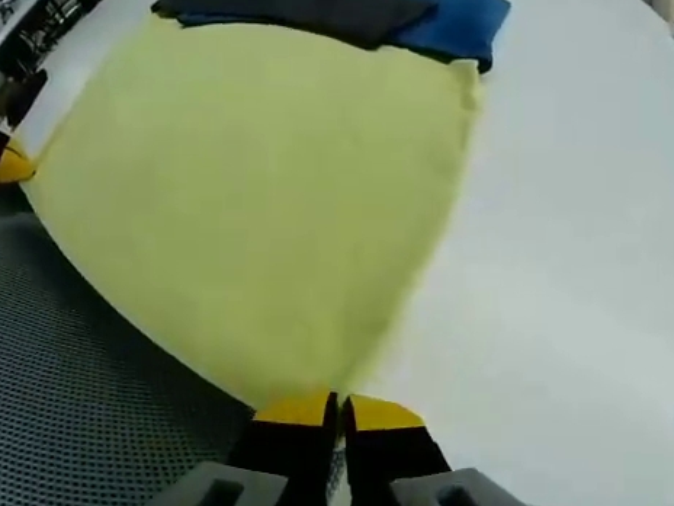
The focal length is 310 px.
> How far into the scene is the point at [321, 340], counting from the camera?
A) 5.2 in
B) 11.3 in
A
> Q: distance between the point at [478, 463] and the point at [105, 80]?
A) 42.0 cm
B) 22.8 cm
A
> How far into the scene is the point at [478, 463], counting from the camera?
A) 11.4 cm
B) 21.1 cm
A
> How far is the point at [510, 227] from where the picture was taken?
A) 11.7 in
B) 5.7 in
B
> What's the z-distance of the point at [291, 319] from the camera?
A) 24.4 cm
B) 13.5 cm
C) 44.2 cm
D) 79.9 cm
B
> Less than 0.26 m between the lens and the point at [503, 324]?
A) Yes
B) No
A
